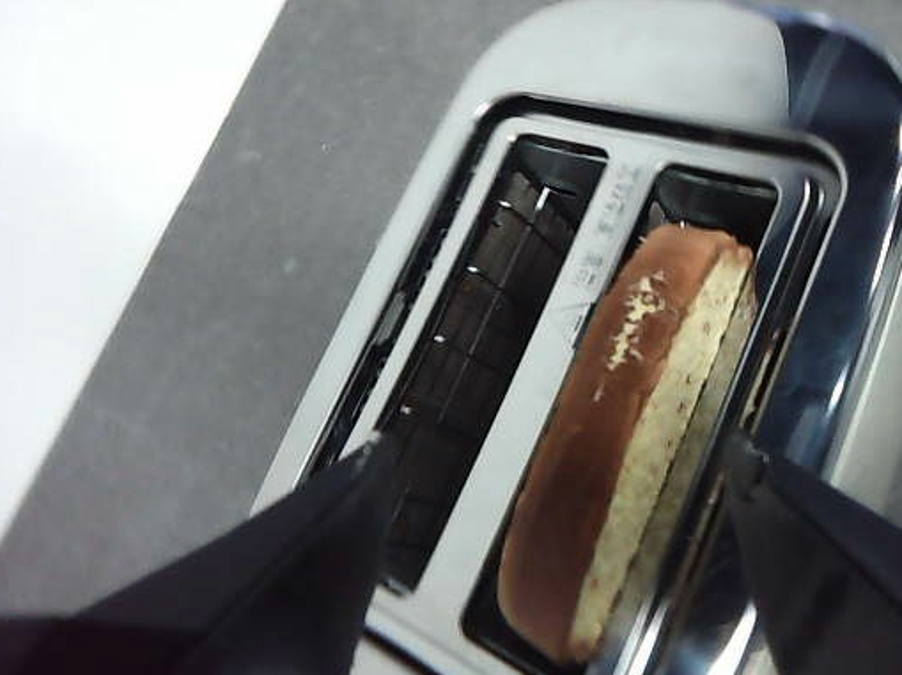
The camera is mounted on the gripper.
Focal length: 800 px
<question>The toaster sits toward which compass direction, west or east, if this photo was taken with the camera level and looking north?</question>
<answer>east</answer>
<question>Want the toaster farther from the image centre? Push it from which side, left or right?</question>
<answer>left</answer>
